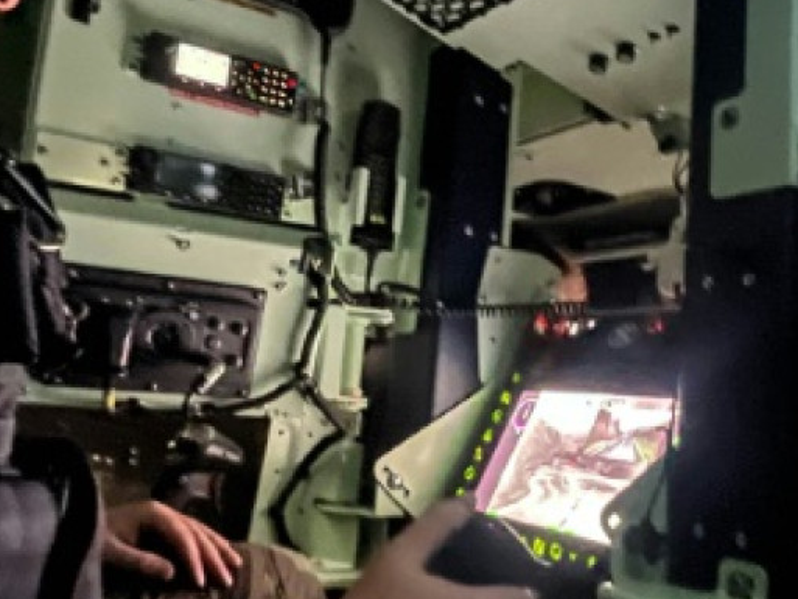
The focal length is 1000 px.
Comparing how far the control grip and the surface at (179,59) are from the camera, the nearer is the control grip.
The surface at (714,479) has a depth from the camera of 0.780 m.
A straight line from the surface at (55,117) to the control grip located at (487,556) would be 0.835 m long.
